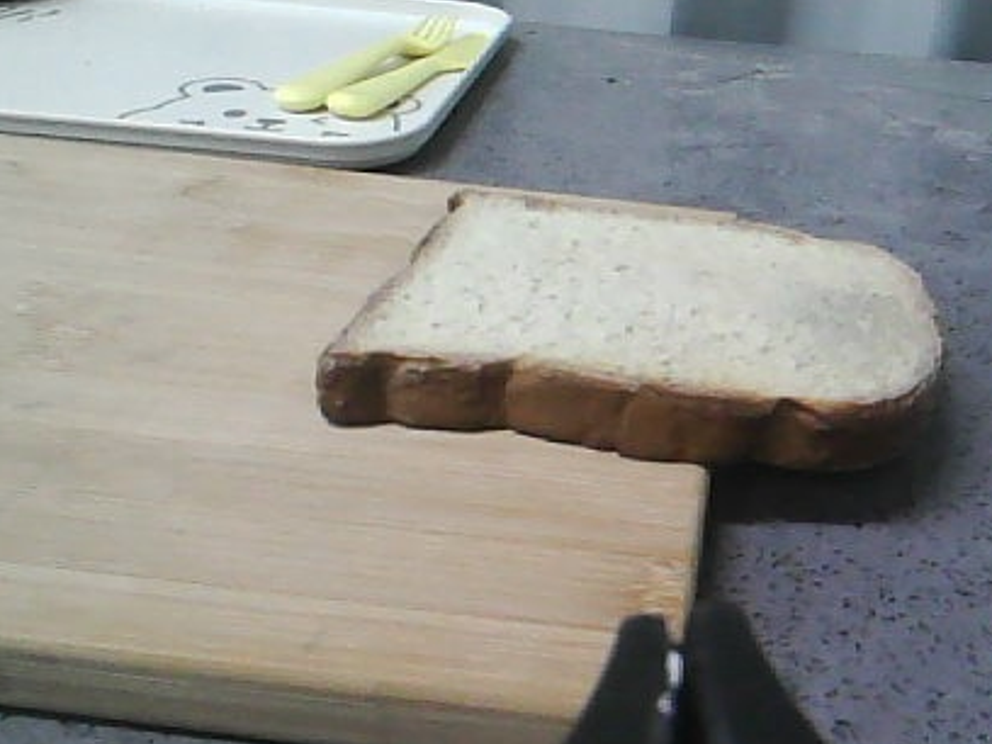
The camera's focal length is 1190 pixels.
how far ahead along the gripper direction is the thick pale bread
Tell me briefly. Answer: Around 171 mm to go.
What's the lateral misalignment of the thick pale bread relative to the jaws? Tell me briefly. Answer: Close to 6 mm left.
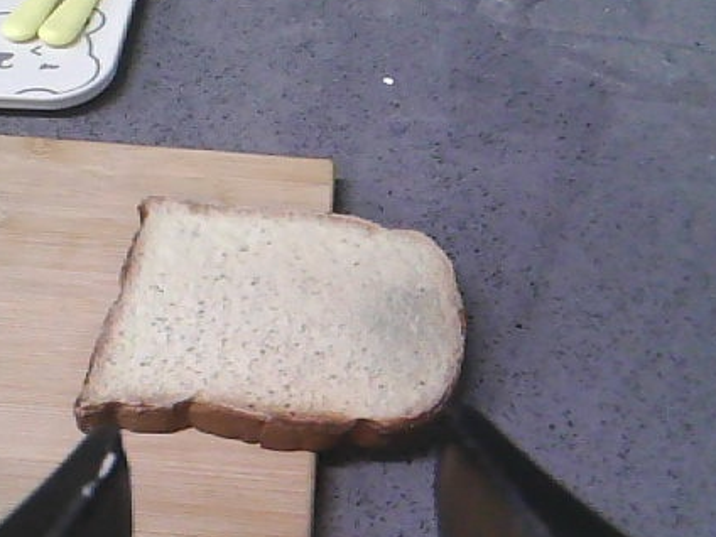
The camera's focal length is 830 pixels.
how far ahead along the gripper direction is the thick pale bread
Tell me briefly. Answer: Around 190 mm to go.
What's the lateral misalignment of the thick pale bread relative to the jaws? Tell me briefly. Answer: Close to 6 mm left.
